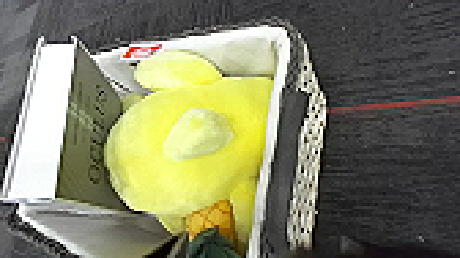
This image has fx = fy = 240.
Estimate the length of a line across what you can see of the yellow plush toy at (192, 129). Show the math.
True size ≈ 22.3 cm
Endpoints: (167, 230), (208, 65)
Size in pixels = √((208 - 167)² + (230 - 65)²) = 170 px
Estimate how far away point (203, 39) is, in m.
0.277
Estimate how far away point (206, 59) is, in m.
0.295
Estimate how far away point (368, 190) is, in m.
0.300
